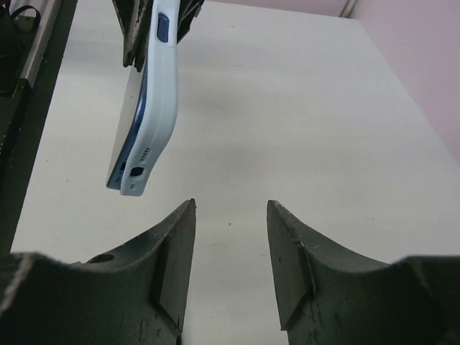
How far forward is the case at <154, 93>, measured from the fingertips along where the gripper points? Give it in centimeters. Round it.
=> 1 cm
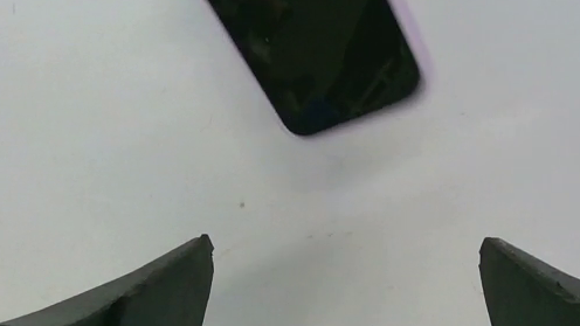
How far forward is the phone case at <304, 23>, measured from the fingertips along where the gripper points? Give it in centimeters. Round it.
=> 9 cm
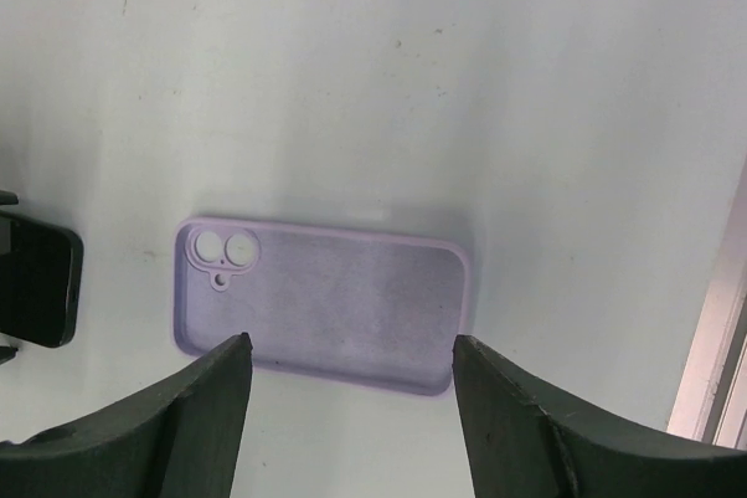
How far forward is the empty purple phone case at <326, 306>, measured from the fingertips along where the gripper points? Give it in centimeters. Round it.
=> 7 cm
